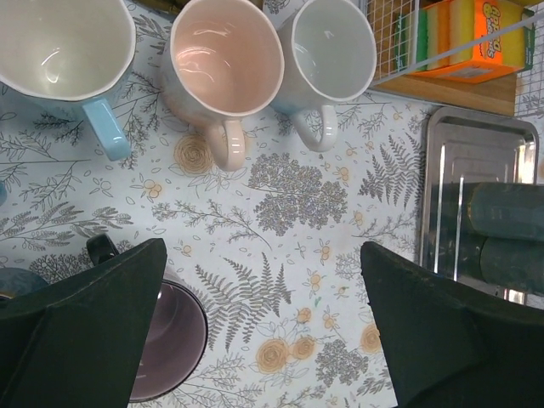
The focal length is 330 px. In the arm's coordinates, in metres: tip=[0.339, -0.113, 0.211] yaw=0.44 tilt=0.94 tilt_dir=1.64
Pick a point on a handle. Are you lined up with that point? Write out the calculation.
Handle: pixel (99, 112)
Going straight down, the gripper lands at: (176, 220)
Offset right in the picture ≈ -0.067 m
Offset up in the picture ≈ 0.072 m
Picture right, in the arm's axes = (cos(yaw), sin(yaw)) = (cos(0.44), sin(0.44)) = (0.905, 0.426)
Picture up, in the arm's axes = (-sin(yaw), cos(yaw)) = (-0.426, 0.905)
Move = offset right * picture right + offset up * picture up = -0.067 * (0.905, 0.426) + 0.072 * (-0.426, 0.905) = (-0.091, 0.037) m
Goal = tip + move = (0.339, -0.113) + (-0.091, 0.037) = (0.248, -0.076) m
Length of the move = sqrt((-0.091)^2 + 0.037^2) = 0.098 m
Lined up (within 0.02 m)? 0.098 >= 0.02, so no
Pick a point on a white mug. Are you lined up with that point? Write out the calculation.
White mug: pixel (327, 37)
Going straight down, the gripper lands at: (176, 220)
Offset right in the picture ≈ 0.129 m
Offset up in the picture ≈ 0.176 m
Picture right, in the arm's axes = (cos(yaw), sin(yaw)) = (cos(0.44), sin(0.44)) = (0.905, 0.426)
Picture up, in the arm's axes = (-sin(yaw), cos(yaw)) = (-0.426, 0.905)
Move = offset right * picture right + offset up * picture up = 0.129 * (0.905, 0.426) + 0.176 * (-0.426, 0.905) = (0.042, 0.214) m
Goal = tip + move = (0.339, -0.113) + (0.042, 0.214) = (0.381, 0.101) m
Length of the move = sqrt(0.042^2 + 0.214^2) = 0.218 m
Lined up (within 0.02 m)? 0.218 >= 0.02, so no
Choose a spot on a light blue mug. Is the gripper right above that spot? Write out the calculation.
Light blue mug: pixel (66, 50)
Going straight down, the gripper lands at: (176, 220)
Offset right in the picture ≈ -0.092 m
Offset up in the picture ≈ 0.144 m
Picture right, in the arm's axes = (cos(yaw), sin(yaw)) = (cos(0.44), sin(0.44)) = (0.905, 0.426)
Picture up, in the arm's axes = (-sin(yaw), cos(yaw)) = (-0.426, 0.905)
Move = offset right * picture right + offset up * picture up = -0.092 * (0.905, 0.426) + 0.144 * (-0.426, 0.905) = (-0.145, 0.091) m
Goal = tip + move = (0.339, -0.113) + (-0.145, 0.091) = (0.194, -0.022) m
Length of the move = sqrt((-0.145)^2 + 0.091^2) = 0.171 m
Lined up (within 0.02 m)? 0.171 >= 0.02, so no
